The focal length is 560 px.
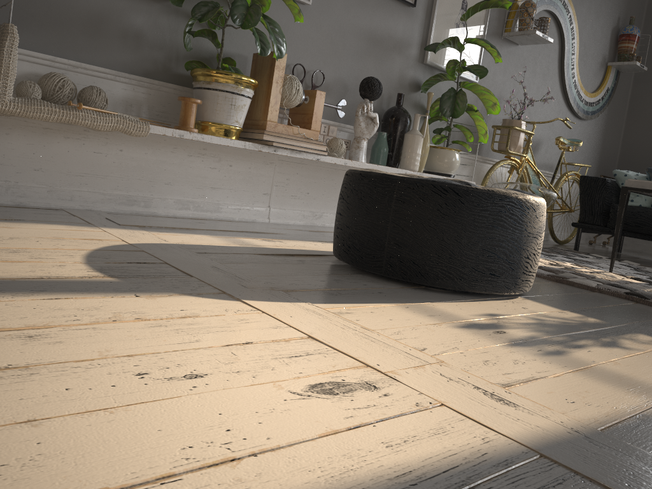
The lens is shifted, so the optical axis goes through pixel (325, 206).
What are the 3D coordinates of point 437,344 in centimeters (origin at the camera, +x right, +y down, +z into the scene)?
(23, 28, 115)

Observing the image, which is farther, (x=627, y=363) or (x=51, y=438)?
(x=627, y=363)

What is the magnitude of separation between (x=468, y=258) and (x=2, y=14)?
1892 millimetres

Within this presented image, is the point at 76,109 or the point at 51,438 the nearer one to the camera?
the point at 51,438

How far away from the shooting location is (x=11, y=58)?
1854 mm

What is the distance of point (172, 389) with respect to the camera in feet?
2.44

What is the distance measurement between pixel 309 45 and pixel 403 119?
0.71 meters

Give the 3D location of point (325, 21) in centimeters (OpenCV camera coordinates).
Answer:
(0, -100, 307)

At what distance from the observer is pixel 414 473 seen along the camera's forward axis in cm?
62

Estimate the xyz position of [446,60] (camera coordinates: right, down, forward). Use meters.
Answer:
(0.80, -0.97, 3.73)

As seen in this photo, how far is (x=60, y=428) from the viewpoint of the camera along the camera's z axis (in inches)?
23.8

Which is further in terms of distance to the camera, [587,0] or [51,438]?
[587,0]

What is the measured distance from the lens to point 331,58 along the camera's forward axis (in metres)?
3.13

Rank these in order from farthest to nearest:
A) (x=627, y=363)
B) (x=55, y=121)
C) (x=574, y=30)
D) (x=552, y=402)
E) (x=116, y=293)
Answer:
1. (x=574, y=30)
2. (x=55, y=121)
3. (x=627, y=363)
4. (x=116, y=293)
5. (x=552, y=402)

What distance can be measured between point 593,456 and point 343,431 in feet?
1.08

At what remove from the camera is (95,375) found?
0.75 m

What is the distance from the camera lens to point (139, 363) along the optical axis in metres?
0.81

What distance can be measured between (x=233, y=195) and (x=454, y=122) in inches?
68.6

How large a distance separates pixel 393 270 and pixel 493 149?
258cm

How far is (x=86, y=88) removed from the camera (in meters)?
2.19

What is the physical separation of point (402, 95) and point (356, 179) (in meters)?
1.62

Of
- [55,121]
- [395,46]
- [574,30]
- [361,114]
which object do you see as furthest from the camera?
[574,30]

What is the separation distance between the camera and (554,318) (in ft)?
5.26
